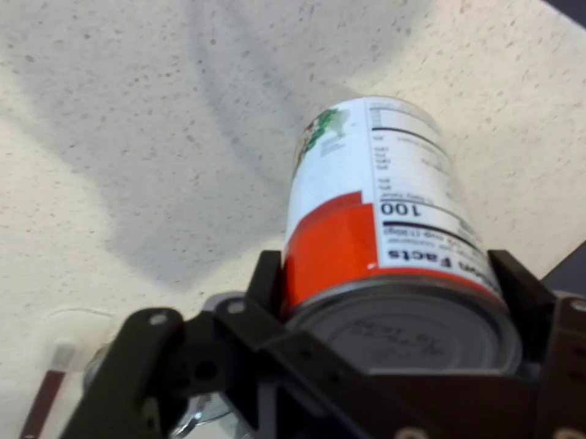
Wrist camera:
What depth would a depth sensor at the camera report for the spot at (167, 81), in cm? Estimated at 27 cm.
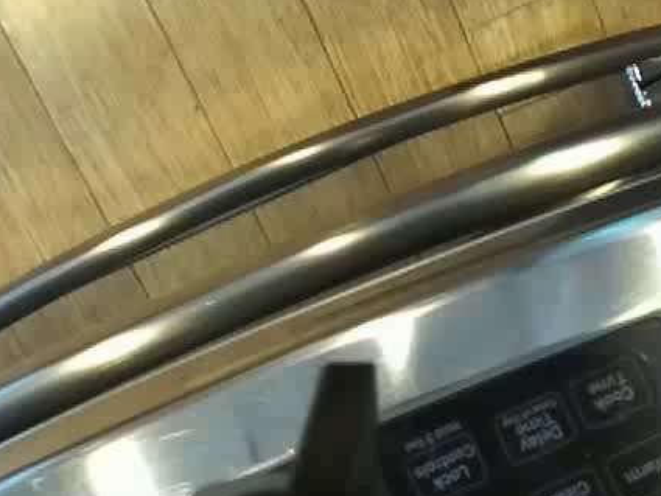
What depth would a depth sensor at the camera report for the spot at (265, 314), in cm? Estimated at 37 cm.
